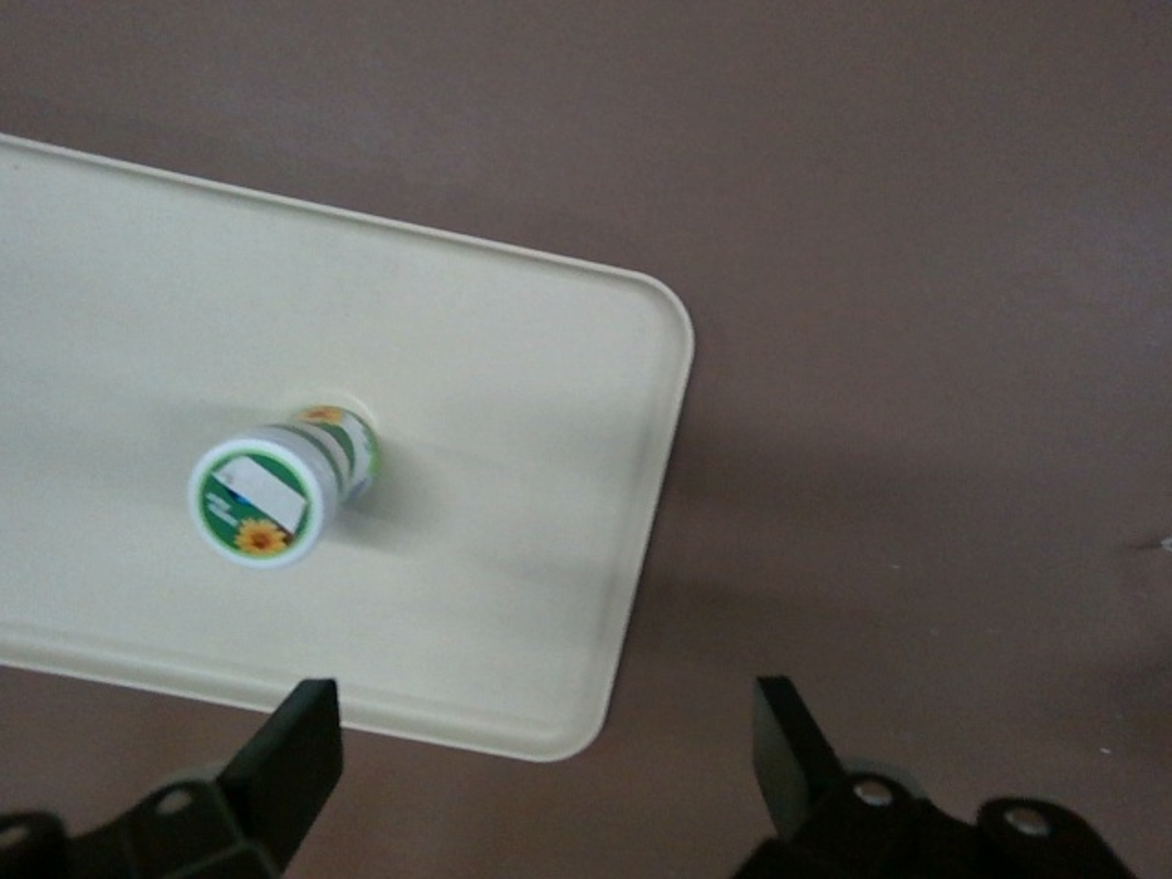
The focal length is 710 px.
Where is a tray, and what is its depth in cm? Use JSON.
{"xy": [180, 312], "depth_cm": 34.2}
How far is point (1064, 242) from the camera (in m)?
0.342
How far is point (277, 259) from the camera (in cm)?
33.8
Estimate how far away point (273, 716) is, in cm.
12.2
